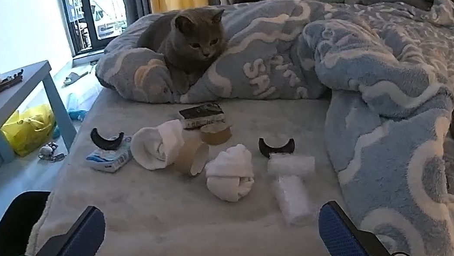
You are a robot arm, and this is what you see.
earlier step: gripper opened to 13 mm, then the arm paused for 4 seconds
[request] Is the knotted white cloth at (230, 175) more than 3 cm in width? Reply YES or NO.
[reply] YES
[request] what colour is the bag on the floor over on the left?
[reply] yellow
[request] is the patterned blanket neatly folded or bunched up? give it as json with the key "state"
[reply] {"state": "bunched up"}
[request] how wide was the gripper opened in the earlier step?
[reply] 13 mm
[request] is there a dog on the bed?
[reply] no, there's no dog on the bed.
